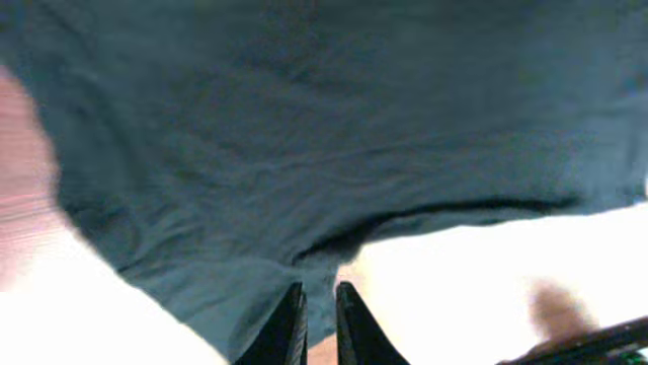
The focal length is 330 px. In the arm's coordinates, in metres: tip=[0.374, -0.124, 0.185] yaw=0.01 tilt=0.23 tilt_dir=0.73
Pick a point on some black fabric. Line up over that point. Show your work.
Black fabric: at (279, 132)
Spot straight below the gripper: (283, 153)
Offset right in the image: about -0.003 m
Offset up in the image: about 0.018 m
Image right, in the arm's axes = (cos(yaw), sin(yaw)) = (cos(0.01), sin(0.01)) = (1.000, 0.010)
Image up, in the arm's axes = (-sin(yaw), cos(yaw)) = (-0.010, 1.000)
Move = offset right * image right + offset up * image up = -0.003 * (1.000, 0.010) + 0.018 * (-0.010, 1.000) = (-0.003, 0.018) m
New position = tip + move = (0.374, -0.124) + (-0.003, 0.018) = (0.371, -0.106) m
Length of the move = sqrt((-0.003)^2 + 0.018^2) = 0.018 m
Lined up to begin with (within 0.02 m)? 0.018 < 0.02, so yes
